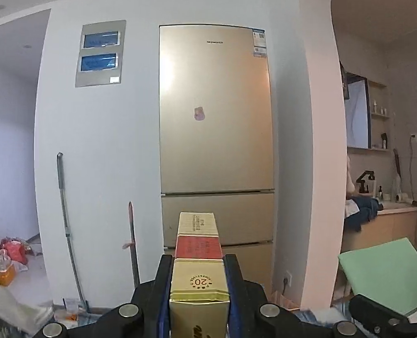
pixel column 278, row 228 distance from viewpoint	1682 mm.
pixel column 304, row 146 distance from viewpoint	1351 mm.
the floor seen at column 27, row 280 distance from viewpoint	1856 mm.
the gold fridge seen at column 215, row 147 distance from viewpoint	1114 mm.
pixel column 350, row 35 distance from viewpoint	1764 mm.
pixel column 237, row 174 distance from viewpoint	1129 mm.
